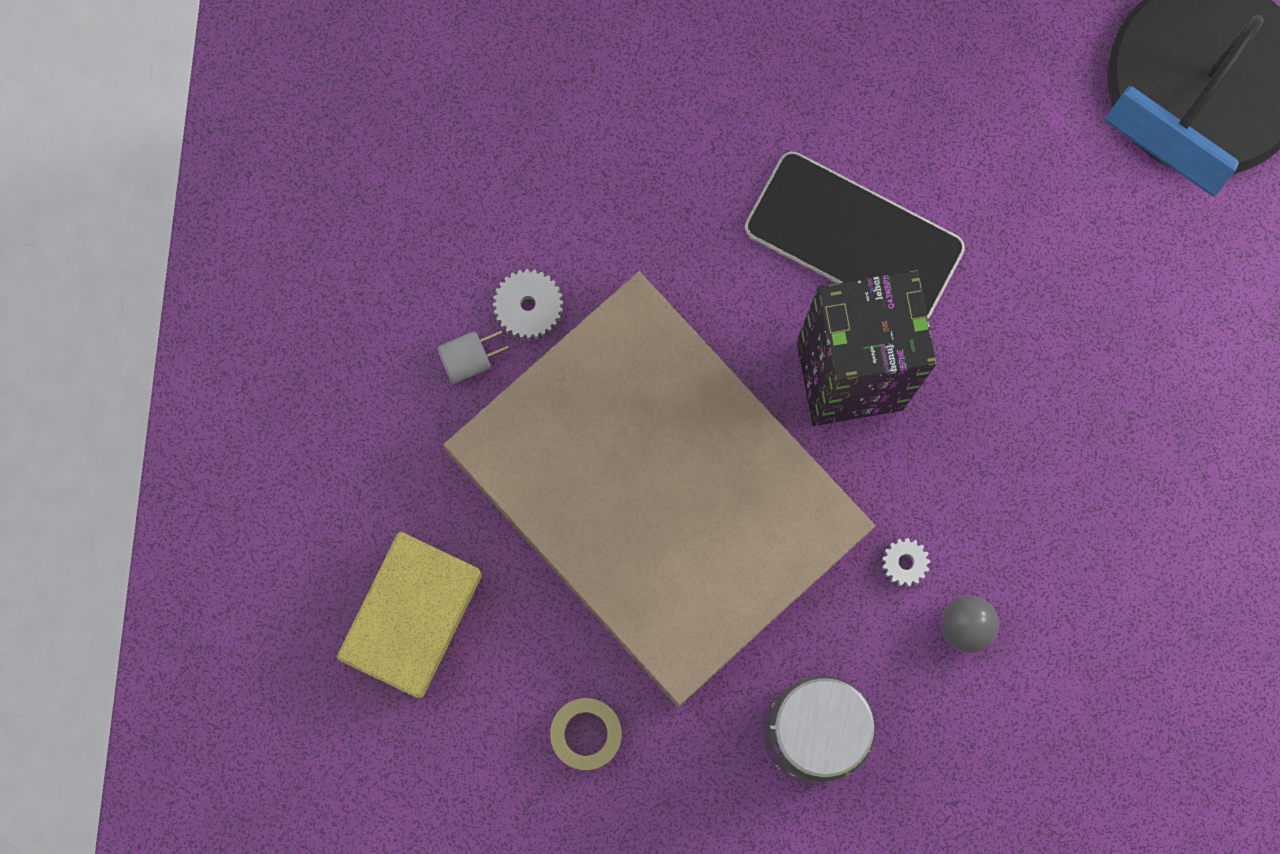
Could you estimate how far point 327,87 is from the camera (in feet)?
6.090

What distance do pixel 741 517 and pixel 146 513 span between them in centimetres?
44.7

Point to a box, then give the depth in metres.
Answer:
(865, 347), 1.629 metres

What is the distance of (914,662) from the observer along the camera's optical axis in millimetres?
1791

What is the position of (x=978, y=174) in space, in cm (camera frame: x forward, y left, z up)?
(185.1, -26.1, 19.5)

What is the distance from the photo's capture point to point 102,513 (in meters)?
2.682

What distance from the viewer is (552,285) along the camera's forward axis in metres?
1.822

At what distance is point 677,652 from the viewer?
5.738ft

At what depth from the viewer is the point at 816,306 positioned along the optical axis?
1.662 metres

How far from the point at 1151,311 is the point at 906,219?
7.88 inches

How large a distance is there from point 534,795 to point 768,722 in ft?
0.623

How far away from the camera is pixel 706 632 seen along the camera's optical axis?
1751 millimetres

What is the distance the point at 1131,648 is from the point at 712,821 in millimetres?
339

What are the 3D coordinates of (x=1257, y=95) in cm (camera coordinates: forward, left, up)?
(184.4, -47.5, 25.5)

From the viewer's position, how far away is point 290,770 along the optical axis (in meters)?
1.774
